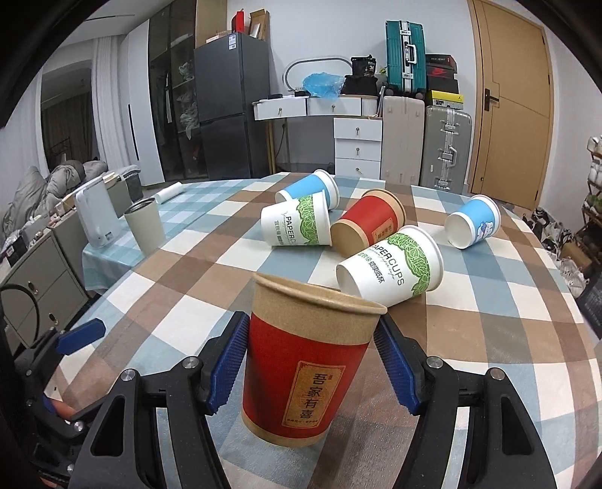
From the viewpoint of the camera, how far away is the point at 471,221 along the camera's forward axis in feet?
0.892

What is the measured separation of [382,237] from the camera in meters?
0.274

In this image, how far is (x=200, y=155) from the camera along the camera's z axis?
2.406 meters

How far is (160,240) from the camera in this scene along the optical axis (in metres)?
0.482

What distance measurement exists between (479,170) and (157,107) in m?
4.160

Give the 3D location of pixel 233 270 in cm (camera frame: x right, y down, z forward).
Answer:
(-10.1, 1.3, 28.5)

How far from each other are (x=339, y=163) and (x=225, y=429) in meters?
1.868

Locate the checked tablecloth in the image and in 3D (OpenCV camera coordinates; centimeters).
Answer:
(150, 312), at (-19.3, 6.3, 22.2)

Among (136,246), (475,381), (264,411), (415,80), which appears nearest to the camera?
(475,381)

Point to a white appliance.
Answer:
(98, 218)

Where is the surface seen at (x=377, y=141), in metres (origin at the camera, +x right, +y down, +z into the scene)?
(0.498, -0.893, 1.523)

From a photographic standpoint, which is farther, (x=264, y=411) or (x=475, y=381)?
(x=264, y=411)

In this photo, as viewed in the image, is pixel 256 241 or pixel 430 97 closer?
pixel 256 241

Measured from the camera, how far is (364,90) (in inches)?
55.23

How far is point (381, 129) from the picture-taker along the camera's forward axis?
4.777ft

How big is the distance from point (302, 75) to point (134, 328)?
2500 millimetres

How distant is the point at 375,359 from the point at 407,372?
12.1 centimetres

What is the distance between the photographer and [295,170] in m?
2.431

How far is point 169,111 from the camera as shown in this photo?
2185 millimetres
